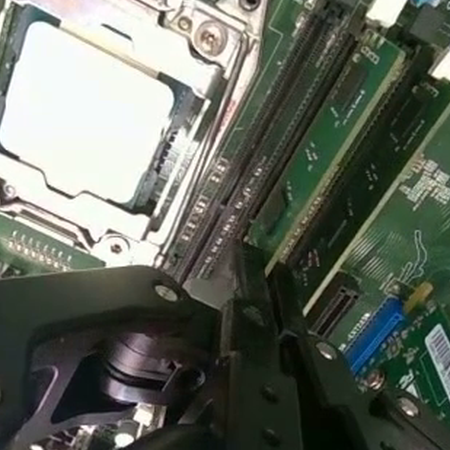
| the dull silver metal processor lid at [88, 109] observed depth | 161 mm |
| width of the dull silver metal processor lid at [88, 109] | 44 mm |
